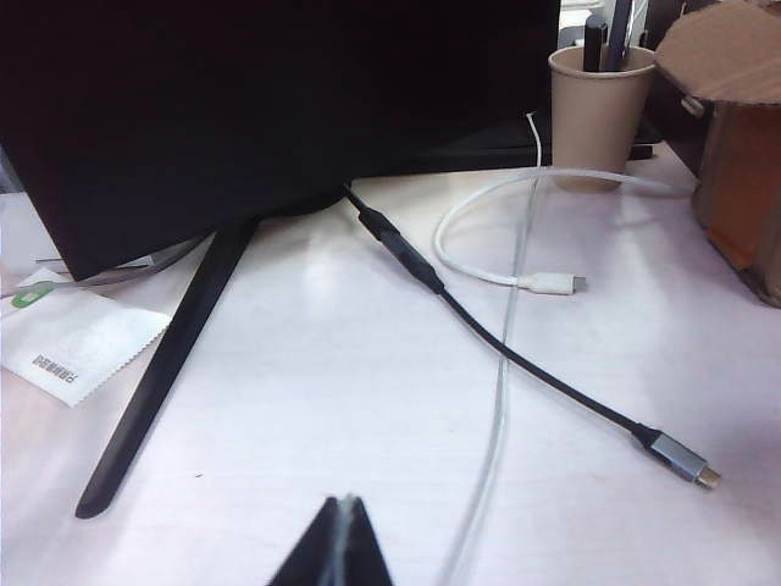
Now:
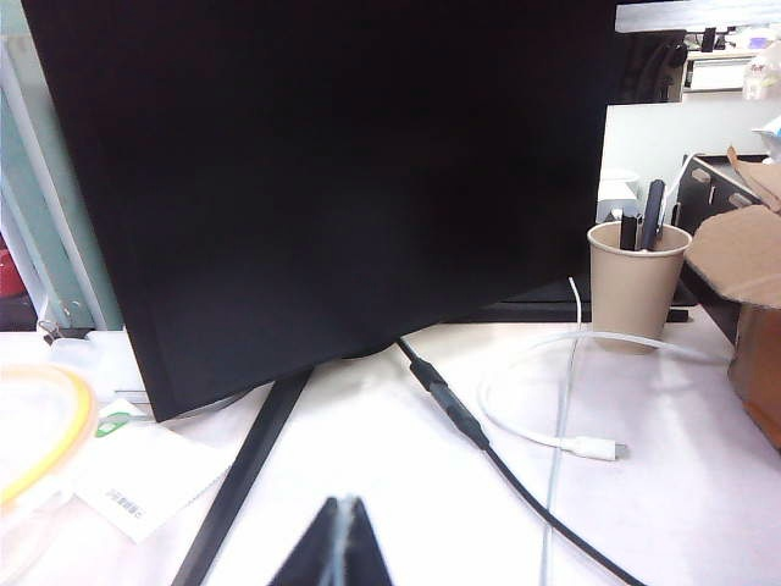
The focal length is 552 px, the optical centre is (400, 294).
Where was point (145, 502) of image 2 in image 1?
[77, 367]
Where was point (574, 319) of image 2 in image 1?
[533, 162]
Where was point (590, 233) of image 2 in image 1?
[551, 58]
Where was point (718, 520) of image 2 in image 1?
[675, 342]
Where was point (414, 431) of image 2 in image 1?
[365, 281]
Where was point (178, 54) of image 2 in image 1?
out of view
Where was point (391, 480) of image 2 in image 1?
[342, 328]
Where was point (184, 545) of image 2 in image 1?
[123, 404]
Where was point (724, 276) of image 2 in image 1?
[696, 76]
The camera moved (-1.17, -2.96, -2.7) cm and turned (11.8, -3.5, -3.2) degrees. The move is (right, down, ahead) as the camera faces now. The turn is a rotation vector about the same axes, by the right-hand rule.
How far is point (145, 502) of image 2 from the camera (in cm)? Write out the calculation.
Match in image 1: (77, 367)
Lens distortion: small
Corrected for the turn = (77, 367) rotated by (-11.8, 3.5, 3.2) degrees = (101, 465)
Disparity in x = 101 - 145 = -44 px
Pixels from centre = 101 - 400 = -299 px
Depth = (focal length * move right - pixels from centre * move ahead) / disparity = (552 * (-1.17) - (-299) * (-2.7)) / (-44) = (-645.84 - 807.3) / (-44) = -1453.14 / (-44) = 33.0 cm
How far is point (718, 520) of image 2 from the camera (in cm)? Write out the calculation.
Match in image 1: (675, 342)
Lens distortion: small
Corrected for the turn = (675, 342) rotated by (-11.8, 3.5, 3.2) degrees = (725, 482)
Disparity in y = 482 - 520 = -38 px
Pixels from centre = 482 - 294 = 188 px
Depth = (focal length * move down - pixels from centre * move ahead) / disparity = (552 * (-2.96) - 188 * (-2.7)) / (-38) = (-1633.92 - (-507.6)) / (-38) = -1126.32 / (-38) = 29.6 cm
